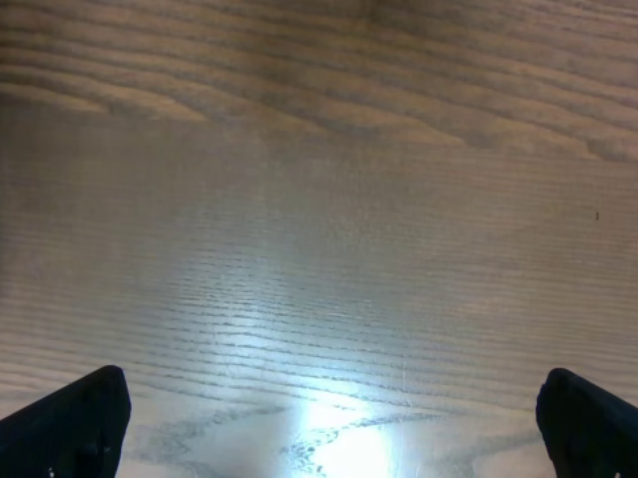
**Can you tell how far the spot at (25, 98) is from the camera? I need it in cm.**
26.2 centimeters

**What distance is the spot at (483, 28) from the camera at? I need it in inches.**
10.3 inches

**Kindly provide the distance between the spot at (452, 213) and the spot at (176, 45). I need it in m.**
0.199 meters

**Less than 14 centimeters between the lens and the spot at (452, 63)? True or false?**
False

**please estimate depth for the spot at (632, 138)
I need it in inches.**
10.7 inches

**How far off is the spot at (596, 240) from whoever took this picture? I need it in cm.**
28.1 centimeters

